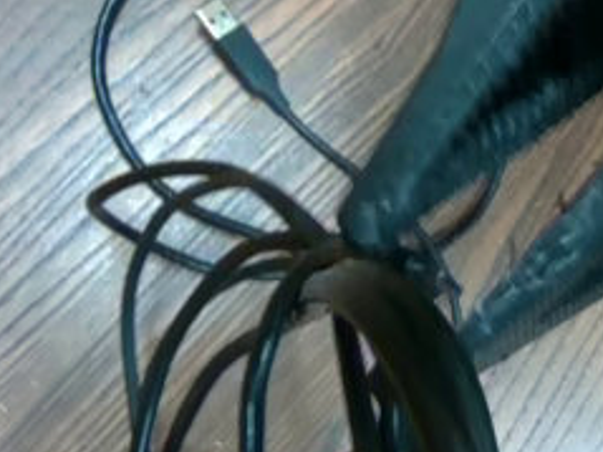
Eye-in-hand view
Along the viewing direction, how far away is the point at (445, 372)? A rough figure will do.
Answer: 88 mm.
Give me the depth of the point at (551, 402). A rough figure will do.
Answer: 343 mm from the camera.
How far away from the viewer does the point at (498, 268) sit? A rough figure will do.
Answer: Somewhere near 349 mm.
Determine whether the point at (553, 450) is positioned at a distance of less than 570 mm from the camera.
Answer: Yep.
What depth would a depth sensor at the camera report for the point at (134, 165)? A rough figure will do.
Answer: About 339 mm.
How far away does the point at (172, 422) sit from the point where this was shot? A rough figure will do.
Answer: That's 329 mm.
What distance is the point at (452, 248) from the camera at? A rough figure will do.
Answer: About 348 mm.
